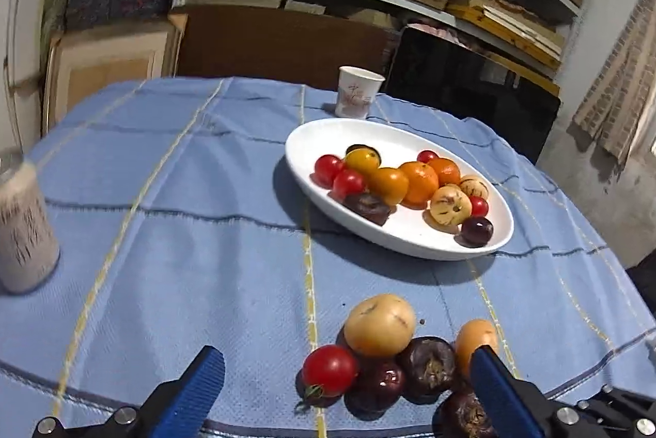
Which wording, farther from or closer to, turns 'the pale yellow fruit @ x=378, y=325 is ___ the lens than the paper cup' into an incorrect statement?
farther from

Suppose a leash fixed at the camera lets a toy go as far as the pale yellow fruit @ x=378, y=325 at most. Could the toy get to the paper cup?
no

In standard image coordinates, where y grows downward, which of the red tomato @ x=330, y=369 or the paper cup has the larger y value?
the red tomato

